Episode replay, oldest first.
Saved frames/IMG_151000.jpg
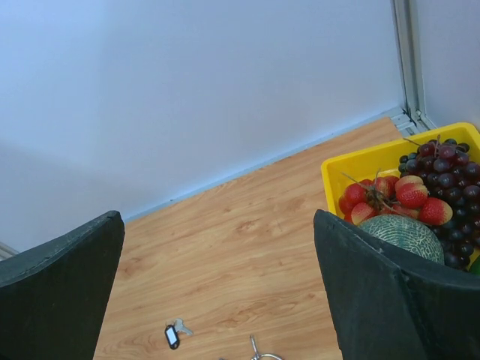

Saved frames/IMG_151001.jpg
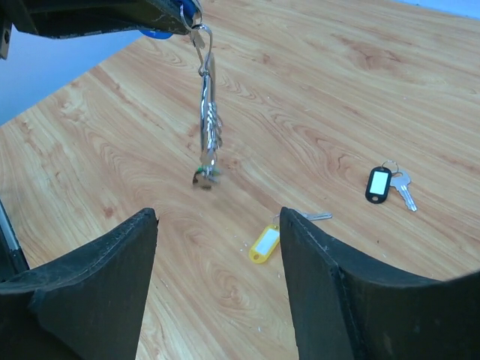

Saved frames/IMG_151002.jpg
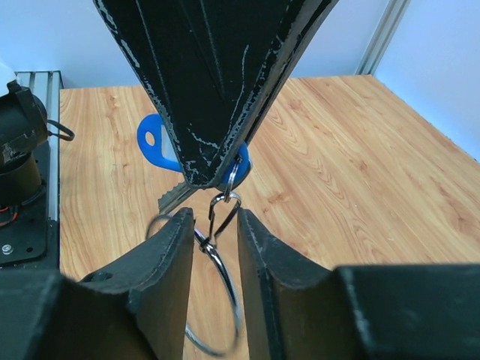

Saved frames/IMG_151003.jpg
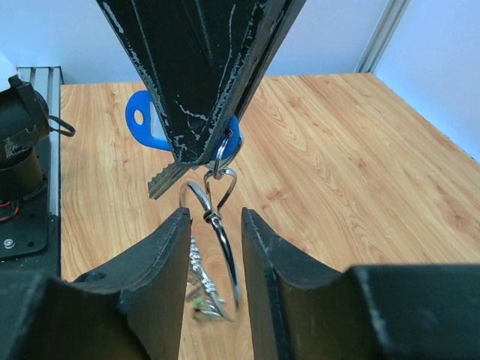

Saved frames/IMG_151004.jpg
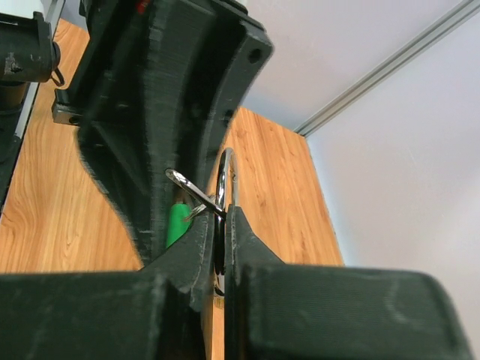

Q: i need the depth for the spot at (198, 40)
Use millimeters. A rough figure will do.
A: 130
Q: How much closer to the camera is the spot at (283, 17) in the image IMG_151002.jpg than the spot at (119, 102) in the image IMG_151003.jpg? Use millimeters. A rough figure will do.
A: 469
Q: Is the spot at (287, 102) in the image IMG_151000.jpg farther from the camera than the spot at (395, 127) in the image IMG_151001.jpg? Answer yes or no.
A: yes
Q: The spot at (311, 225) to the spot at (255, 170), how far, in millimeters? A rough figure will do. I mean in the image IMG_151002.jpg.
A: 120
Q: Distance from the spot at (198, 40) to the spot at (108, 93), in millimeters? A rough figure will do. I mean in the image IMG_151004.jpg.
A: 47
